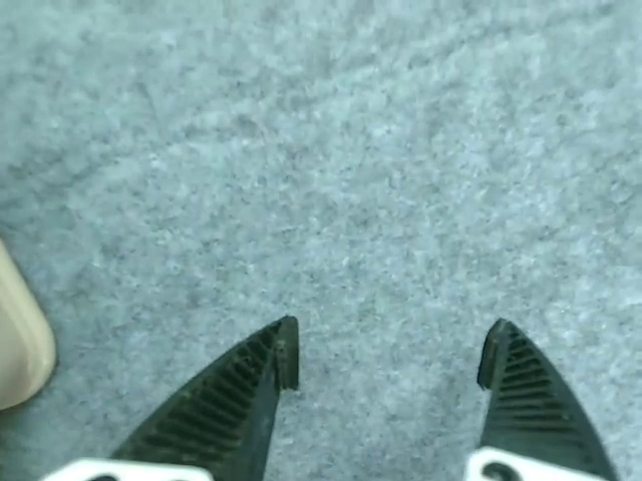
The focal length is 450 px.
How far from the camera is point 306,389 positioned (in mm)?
133

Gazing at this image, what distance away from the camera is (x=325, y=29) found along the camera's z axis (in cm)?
11.4

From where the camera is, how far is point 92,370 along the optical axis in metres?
0.129

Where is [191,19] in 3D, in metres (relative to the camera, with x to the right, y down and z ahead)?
(-0.035, -0.055, 0.112)

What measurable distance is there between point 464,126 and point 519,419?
7.3 centimetres

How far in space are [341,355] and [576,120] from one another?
0.091 m

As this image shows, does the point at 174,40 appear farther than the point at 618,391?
No

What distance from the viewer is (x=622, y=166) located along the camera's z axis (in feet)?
0.411

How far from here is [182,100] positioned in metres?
0.116

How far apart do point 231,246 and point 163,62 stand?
0.049 metres

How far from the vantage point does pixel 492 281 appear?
0.425 feet

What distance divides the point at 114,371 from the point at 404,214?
0.093 metres

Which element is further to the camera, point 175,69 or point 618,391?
point 618,391

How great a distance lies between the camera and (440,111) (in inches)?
4.70

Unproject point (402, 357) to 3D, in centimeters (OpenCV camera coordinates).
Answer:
(2.1, 3.4, 13.3)

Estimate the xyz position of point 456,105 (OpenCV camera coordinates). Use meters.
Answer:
(0.033, -0.036, 0.119)

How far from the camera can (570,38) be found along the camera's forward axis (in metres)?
0.118

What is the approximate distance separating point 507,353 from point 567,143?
6.0 centimetres

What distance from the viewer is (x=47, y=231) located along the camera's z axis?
0.121m

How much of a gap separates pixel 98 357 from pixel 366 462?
0.085 m
